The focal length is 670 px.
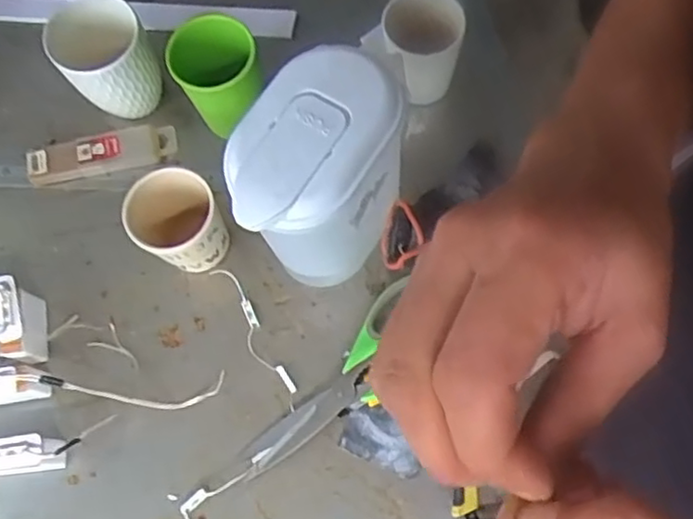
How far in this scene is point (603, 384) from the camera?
192 mm

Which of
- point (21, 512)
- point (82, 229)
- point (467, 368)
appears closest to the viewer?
point (467, 368)

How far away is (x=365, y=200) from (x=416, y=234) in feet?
0.310

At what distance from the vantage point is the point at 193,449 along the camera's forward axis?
574mm

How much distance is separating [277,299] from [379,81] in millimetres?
231

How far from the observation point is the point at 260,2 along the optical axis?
27.65 inches

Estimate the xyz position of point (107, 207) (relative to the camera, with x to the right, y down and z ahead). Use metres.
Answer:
(-0.226, -0.050, 0.650)

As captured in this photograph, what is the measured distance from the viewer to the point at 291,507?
0.552 meters

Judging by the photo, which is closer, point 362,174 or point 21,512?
point 362,174

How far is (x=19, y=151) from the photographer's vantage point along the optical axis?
0.681m

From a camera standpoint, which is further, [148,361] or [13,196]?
[13,196]

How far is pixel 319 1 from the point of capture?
727mm

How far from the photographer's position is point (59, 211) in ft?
2.157

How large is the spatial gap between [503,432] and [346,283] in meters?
0.432

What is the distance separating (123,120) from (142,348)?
229 mm

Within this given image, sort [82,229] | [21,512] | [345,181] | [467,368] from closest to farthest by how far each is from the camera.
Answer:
[467,368]
[345,181]
[21,512]
[82,229]

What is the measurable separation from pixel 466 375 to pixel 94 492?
19.68 inches

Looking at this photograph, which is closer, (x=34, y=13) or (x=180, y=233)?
(x=180, y=233)

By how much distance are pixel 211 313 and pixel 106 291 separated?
0.346 feet

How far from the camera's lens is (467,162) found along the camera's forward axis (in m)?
0.620

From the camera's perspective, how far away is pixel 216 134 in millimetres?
648

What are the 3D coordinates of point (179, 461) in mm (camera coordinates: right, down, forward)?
(-140, 170, 573)

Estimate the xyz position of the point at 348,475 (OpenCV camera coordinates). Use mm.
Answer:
(2, 180, 555)
